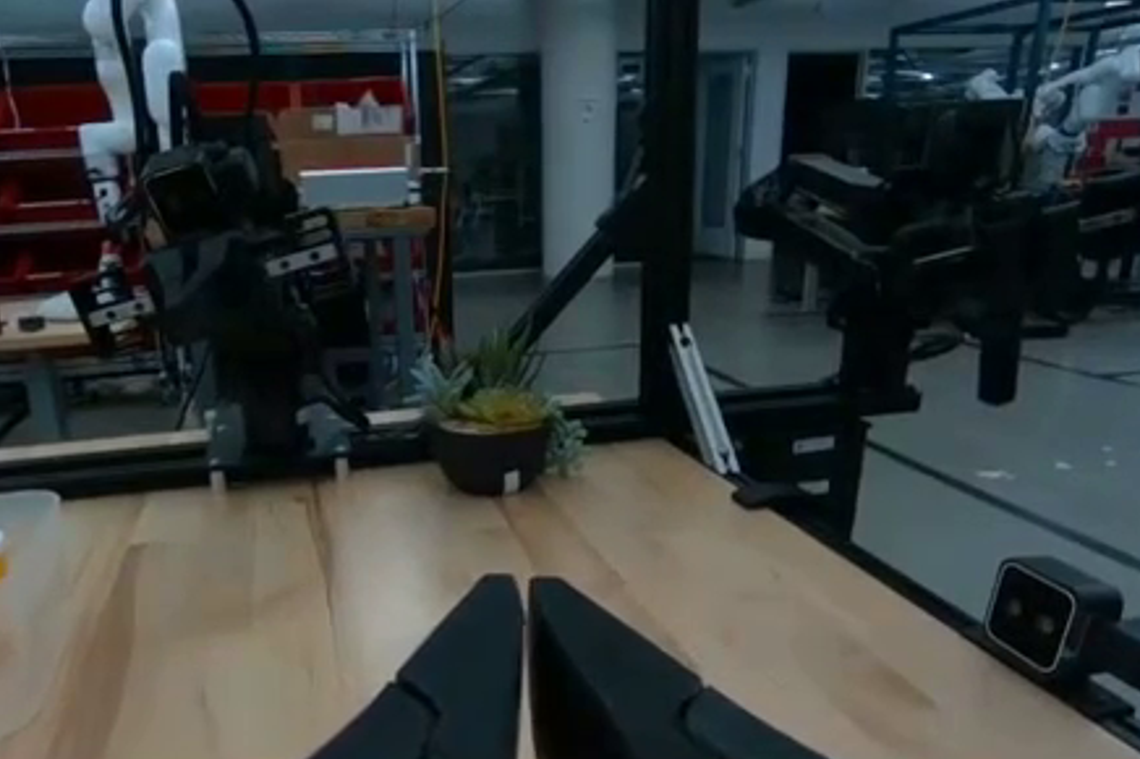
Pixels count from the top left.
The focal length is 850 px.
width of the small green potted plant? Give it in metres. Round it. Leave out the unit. 0.10
